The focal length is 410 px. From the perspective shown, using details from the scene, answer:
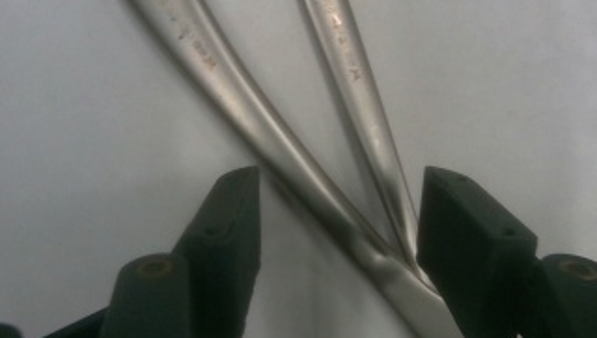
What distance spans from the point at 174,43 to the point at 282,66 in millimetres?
30

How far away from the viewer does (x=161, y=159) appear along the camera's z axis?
11.0 centimetres

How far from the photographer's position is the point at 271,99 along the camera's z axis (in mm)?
115

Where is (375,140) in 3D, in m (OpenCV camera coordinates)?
(0.023, -0.008, 0.120)

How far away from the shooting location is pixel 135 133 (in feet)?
0.358

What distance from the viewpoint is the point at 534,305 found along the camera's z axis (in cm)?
6.5

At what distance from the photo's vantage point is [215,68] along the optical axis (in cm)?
10.9

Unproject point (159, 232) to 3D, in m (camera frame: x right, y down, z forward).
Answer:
(-0.038, 0.017, 0.111)

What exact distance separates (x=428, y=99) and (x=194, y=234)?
87 millimetres

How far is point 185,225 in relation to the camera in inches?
4.40

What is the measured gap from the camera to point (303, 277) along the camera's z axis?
0.388 feet

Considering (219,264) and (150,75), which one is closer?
(219,264)

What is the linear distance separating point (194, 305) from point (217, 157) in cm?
5.3

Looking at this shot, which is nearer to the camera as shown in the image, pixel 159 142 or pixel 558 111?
pixel 159 142

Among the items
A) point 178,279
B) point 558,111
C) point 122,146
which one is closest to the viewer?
point 178,279

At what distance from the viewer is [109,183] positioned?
0.108 metres

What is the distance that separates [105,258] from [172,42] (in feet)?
0.199

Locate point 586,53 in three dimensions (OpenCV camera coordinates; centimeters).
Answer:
(9.7, -3.9, 13.5)

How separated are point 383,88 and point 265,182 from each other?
45mm

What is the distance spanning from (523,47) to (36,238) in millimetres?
155

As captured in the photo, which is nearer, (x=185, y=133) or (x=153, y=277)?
(x=153, y=277)

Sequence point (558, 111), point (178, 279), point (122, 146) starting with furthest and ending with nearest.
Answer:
point (558, 111) > point (122, 146) > point (178, 279)

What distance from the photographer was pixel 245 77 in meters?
0.111
